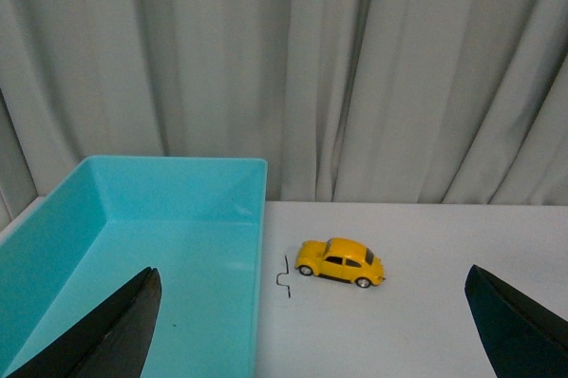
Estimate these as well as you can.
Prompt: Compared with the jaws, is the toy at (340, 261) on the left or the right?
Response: right

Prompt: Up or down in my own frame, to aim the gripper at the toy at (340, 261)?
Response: down

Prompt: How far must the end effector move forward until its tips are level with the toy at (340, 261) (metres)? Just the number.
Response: 0.267

